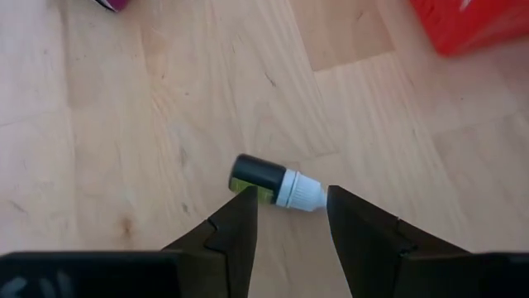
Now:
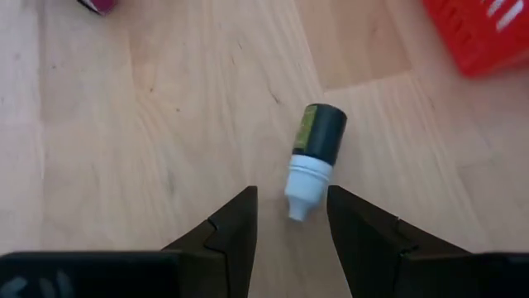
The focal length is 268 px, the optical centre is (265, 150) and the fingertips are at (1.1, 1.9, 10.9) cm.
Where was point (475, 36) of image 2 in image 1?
[444, 16]
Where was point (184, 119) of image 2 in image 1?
[192, 101]
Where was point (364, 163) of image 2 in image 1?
[350, 135]
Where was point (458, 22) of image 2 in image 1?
[430, 6]
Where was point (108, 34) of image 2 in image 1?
[122, 29]
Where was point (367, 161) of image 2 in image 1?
[352, 133]
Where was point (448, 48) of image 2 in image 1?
[425, 29]
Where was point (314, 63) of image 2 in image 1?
[305, 48]
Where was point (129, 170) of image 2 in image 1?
[146, 145]
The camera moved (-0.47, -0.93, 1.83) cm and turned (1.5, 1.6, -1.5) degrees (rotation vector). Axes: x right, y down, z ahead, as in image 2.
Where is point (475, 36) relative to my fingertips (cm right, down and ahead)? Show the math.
Match in image 1: (444, 16)
Lens distortion: small
Without the rotation = (444, 16) rotated by (-1.5, -1.6, 1.5) degrees = (435, 31)
Parallax in x = 435 − 475 = -40 px
Pixels from centre = 435 − 265 = 170 px
Depth = (focal length × move right − pixels from centre × move ahead) / parallax = (268 × (-0.47) − 170 × 1.83) / (-40) = (-125.96 − 311.1) / (-40) = -437.06 / (-40) = 10.9 cm
Right of the camera ≈ 8.7 cm
Down from the camera ≈ -4.7 cm
Offset = (right, down, depth) − fingertips = (8.7, -4.7, 10.9) − (1.1, 1.9, 10.9) = (7.6, -6.6, 0.0) cm
Would closing now pinch that exact spot? no
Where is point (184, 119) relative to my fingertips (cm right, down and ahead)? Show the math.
Match in image 1: (192, 101)
Lens distortion: small
Without the rotation = (192, 101) rotated by (-1.5, -1.6, 1.5) degrees = (185, 106)
Parallax in y = 106 − 119 = -13 px
Pixels from centre = 106 − 150 = -44 px
Depth = (focal length × move down − pixels from centre × move ahead) / parallax = (268 × (-0.93) − (-44) × 1.83) / (-13) = (-249.24 − (-80.52)) / (-13) = -168.72 / (-13) = 13.0 cm
Right of the camera = (x − centre x) × depth / focal length = (184 − 265) × 13.0 / 268 = -3.9 cm
Down from the camera = (y − centre y) × depth / focal length = (119 − 150) × 13.0 / 268 = -1.5 cm
Offset = (right, down, depth) − fingertips = (-3.9, -1.5, 13.0) − (1.1, 1.9, 10.9) = (-5.0, -3.4, 2.1) cm
Would closing now pinch that exact spot? no
